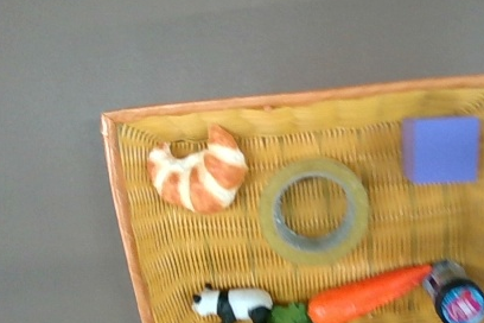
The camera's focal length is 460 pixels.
In the actual world, the basket at 472,223 is how far from the tape at 301,249?
1: 4.7in 2: 2.9in 3: 7.5in 4: 1.8in

3

Estimate the tape at 301,249's real width, not how big it looks in the image.
1: 2.4in 2: 7.8in 3: 4.3in

3

